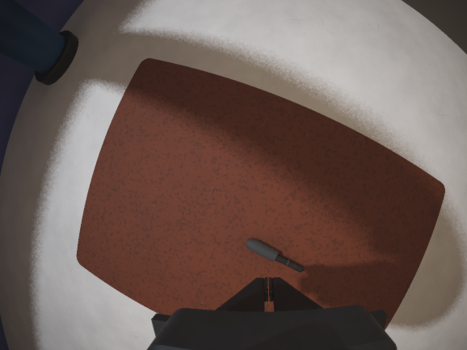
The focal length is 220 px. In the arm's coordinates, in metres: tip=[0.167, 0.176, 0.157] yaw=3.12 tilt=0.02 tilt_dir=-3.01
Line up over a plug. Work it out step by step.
Plug: at (271, 254)
Going straight down, the gripper lands at: (265, 252)
Error right in the image ~ 0.004 m
Error up in the image ~ -0.002 m
Image right, in the arm's axes = (cos(yaw), sin(yaw)) = (cos(3.12), sin(3.12)) = (-1.000, 0.022)
Image up, in the arm's axes = (-sin(yaw), cos(yaw)) = (-0.022, -1.000)
Move = error right * image right + error up * image up = 0.004 * (-1.000, 0.022) + (-0.002) * (-0.022, -1.000) = (-0.004, 0.002) m
New position = tip + move = (0.167, 0.176) + (-0.004, 0.002) = (0.163, 0.178) m
Length of the move = sqrt((-0.004)**2 + 0.002**2) = 0.004 m
Lined up to begin with (within 0.02 m)? 0.004 < 0.02, so yes
